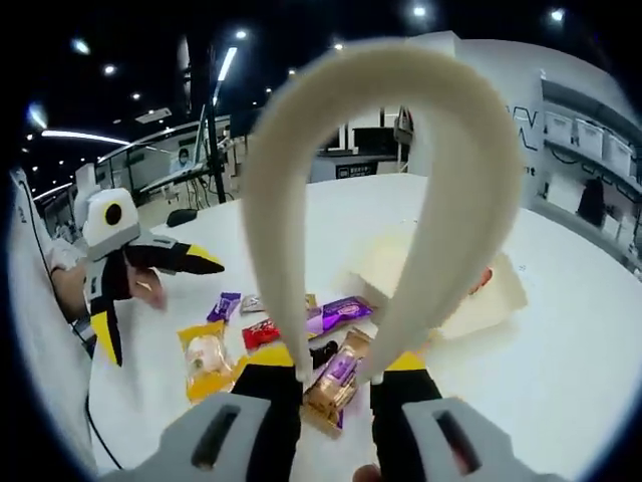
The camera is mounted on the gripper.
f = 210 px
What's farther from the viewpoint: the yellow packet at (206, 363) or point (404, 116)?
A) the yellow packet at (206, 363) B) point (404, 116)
B) point (404, 116)
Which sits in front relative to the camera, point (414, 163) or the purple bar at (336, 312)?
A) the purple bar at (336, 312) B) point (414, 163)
A) the purple bar at (336, 312)
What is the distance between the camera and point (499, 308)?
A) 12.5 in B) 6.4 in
B) 6.4 in
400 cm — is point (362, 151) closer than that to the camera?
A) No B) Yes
B) Yes
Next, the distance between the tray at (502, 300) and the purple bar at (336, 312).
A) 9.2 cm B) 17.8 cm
B) 17.8 cm
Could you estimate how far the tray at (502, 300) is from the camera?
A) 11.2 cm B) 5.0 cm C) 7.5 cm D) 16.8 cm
D) 16.8 cm
